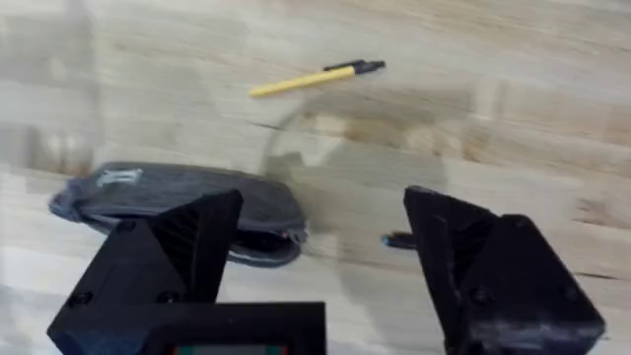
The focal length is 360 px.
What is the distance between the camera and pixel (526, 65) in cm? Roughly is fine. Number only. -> 38
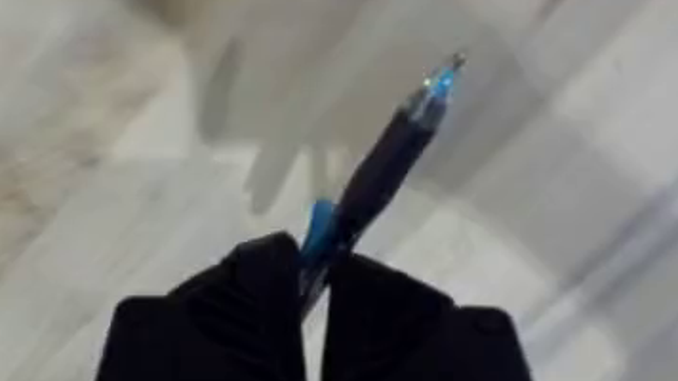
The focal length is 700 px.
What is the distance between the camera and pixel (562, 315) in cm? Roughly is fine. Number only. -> 37
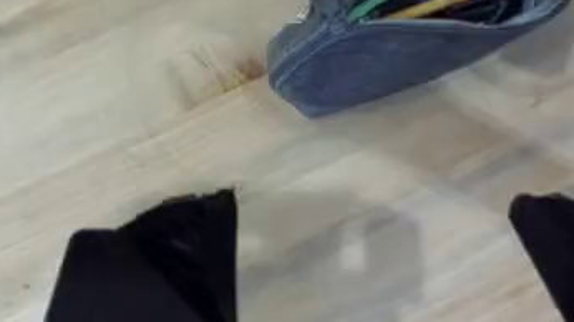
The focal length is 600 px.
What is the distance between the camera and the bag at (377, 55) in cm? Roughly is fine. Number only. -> 45
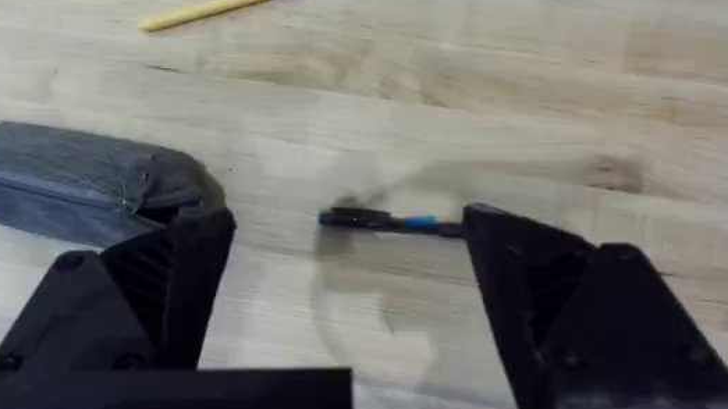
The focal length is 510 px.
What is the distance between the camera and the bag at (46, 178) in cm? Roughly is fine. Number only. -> 32
